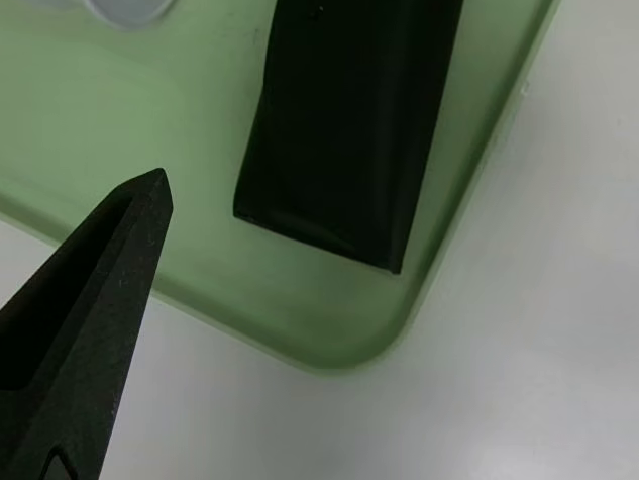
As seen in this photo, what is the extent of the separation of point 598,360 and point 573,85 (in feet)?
0.356

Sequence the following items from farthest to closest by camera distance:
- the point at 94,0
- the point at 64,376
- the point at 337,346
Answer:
the point at 337,346, the point at 94,0, the point at 64,376

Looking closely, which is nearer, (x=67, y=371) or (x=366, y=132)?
(x=67, y=371)

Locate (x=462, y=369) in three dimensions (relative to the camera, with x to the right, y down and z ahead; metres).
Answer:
(0.057, 0.051, 0.258)

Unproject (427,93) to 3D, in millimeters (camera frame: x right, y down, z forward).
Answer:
(39, -52, 231)

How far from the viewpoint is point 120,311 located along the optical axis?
98mm

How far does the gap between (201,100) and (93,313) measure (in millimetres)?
203

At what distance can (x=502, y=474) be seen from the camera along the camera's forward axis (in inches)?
10.02

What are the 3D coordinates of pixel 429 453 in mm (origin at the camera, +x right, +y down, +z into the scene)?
(44, 84, 259)

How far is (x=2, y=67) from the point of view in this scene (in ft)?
0.960

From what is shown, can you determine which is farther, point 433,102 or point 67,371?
point 433,102

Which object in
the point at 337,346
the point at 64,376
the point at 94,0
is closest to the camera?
the point at 64,376

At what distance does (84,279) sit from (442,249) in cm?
18.3

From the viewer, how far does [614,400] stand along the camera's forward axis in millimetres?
248

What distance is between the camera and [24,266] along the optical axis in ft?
0.953

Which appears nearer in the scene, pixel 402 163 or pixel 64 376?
pixel 64 376

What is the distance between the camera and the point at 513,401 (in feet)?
0.834

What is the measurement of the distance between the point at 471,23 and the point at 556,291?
112 mm

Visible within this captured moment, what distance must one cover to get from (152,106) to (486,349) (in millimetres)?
170

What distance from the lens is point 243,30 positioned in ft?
0.900

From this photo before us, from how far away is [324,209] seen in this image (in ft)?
0.758

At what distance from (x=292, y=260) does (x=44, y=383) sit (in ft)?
0.640

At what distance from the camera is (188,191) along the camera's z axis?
277 millimetres
